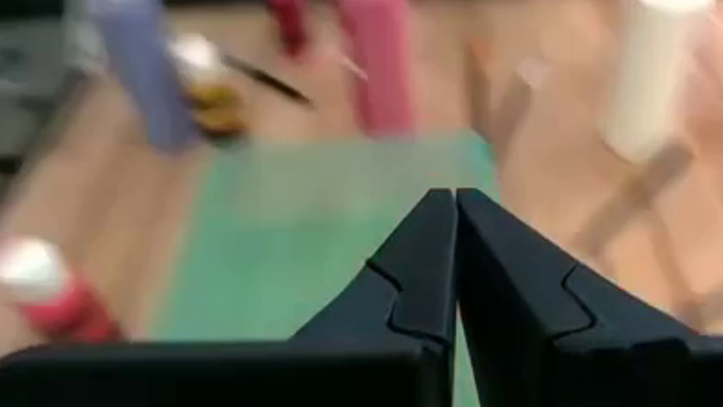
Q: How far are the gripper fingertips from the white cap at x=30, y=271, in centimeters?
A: 27.6 cm
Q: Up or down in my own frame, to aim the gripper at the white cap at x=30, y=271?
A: down
